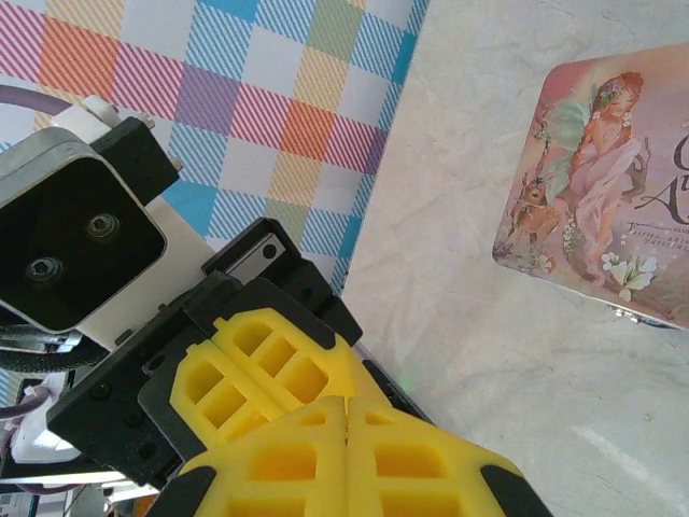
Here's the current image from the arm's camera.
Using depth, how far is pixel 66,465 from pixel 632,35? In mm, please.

668

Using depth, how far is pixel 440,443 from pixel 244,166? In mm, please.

703

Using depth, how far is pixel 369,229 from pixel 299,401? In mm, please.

644

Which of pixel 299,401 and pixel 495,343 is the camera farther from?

pixel 495,343

